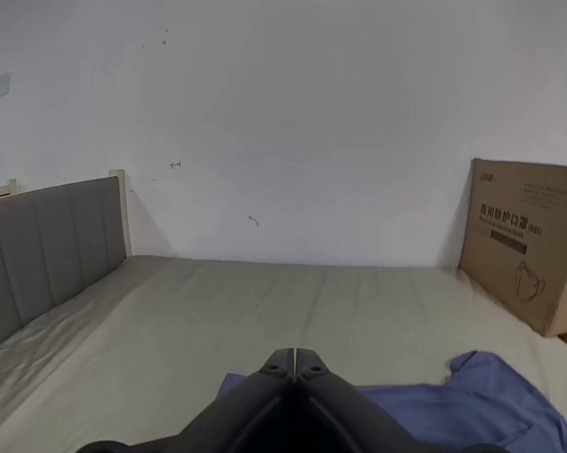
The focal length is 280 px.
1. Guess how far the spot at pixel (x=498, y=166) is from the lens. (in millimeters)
824 mm
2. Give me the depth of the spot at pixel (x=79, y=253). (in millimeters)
799 mm
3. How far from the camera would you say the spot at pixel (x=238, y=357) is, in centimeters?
54.7 cm
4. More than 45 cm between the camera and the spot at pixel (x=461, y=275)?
Yes
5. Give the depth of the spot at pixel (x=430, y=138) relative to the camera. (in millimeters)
991 mm
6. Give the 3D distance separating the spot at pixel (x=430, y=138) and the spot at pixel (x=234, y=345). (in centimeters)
103.0 cm
